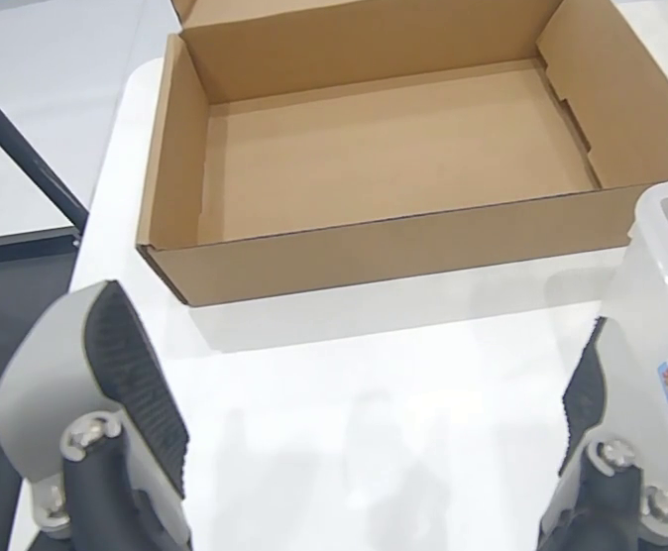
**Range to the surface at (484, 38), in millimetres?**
394

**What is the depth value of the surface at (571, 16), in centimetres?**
36.1

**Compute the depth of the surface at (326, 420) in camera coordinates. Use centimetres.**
26.6

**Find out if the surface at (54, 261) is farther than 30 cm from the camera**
Yes

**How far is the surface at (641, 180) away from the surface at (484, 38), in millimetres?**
179

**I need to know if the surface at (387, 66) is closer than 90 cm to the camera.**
Yes

